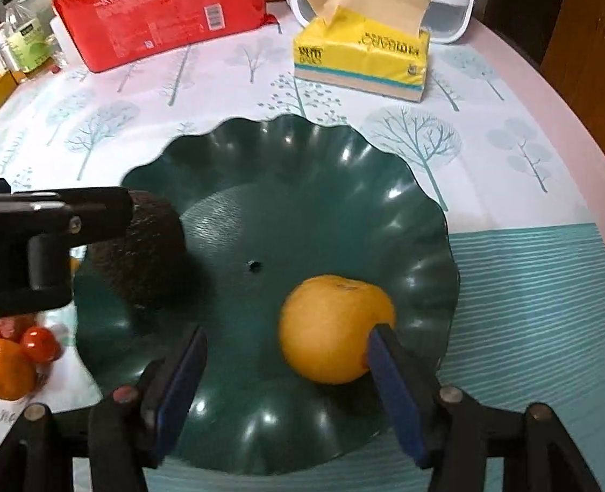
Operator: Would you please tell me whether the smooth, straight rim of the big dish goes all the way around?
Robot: Its rim is actually wavy, not straight.
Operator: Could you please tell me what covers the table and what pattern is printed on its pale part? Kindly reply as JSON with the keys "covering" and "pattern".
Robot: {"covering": "tablecloth", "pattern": "trees"}
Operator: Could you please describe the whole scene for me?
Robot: A dark green dish with a wavy edge sits on a table, holding a round orange fruit and a dark, rough-skinned fruit. Black gripper parts reach in from the left and the bottom. Red and yellow packages stand behind the dish, and some small red and orange produce is at the left.
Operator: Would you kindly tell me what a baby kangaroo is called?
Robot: A baby kangaroo is called a joey.
Operator: Need depth of the dark green scalloped plate at <285, 137> from the camera. No need to be exact.
Robot: roughly 9 inches
Operator: I need to know which of the yellow tissue box at <361, 55> and the orange at <333, 328> is farther from the camera.
Robot: the yellow tissue box
Operator: In this image, is the dark avocado at <146, 255> over 5 inches away from the camera? (Y/N)
Robot: Y
Operator: ok so the spot at pixel <483, 58> and the spot at pixel <283, 128>, which one is further away from the camera in this shot
Robot: the spot at pixel <483, 58>
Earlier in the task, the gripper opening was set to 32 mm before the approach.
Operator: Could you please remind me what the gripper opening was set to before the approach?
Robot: The gripper opening was set to 32 mm.
